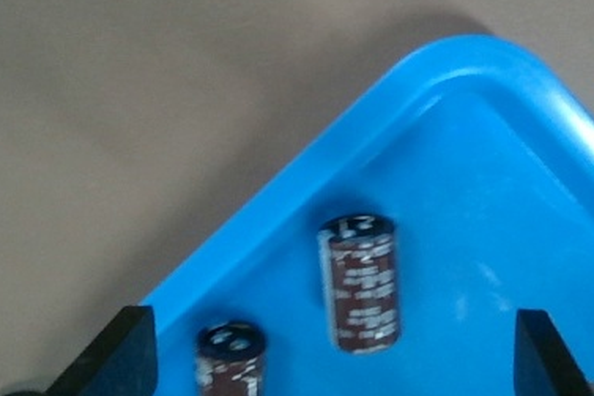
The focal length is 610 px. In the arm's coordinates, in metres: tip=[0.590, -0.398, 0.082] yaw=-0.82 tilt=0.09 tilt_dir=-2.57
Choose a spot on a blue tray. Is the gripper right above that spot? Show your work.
Blue tray: pixel (514, 199)
Going straight down, the gripper lands at: (347, 253)
Offset right in the picture ≈ 0.066 m
Offset up in the picture ≈ 0.011 m
Picture right, in the arm's axes = (cos(yaw), sin(yaw)) = (cos(-0.82), sin(-0.82)) = (0.682, -0.731)
Picture up, in the arm's axes = (-sin(yaw), cos(yaw)) = (0.731, 0.682)
Move = offset right × picture right + offset up × picture up = 0.066 × (0.682, -0.731) + 0.011 × (0.731, 0.682) = (0.053, -0.041) m
Target = tip + move = (0.590, -0.398) + (0.053, -0.041) = (0.643, -0.439) m
Distance to move = √(0.053² + (-0.041)²) = 0.067 m
Lined up (within 0.02 m)? 0.067 ≥ 0.02, so no
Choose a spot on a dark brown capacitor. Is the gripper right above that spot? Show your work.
Dark brown capacitor: pixel (356, 242)
Going straight down, the gripper lands at: (347, 253)
Offset right in the picture ≈ 0.003 m
Offset up in the picture ≈ 0.004 m
Picture right, in the arm's axes = (cos(yaw), sin(yaw)) = (cos(-0.82), sin(-0.82)) = (0.682, -0.731)
Picture up, in the arm's axes = (-sin(yaw), cos(yaw)) = (0.731, 0.682)
Move = offset right × picture right + offset up × picture up = 0.003 × (0.682, -0.731) + 0.004 × (0.731, 0.682) = (0.005, 0.001) m
Target = tip + move = (0.590, -0.398) + (0.005, 0.001) = (0.595, -0.397) m
Distance to move = √(0.005² + 0.001²) = 0.005 m
Lined up (within 0.02 m)? 0.005 < 0.02, so yes
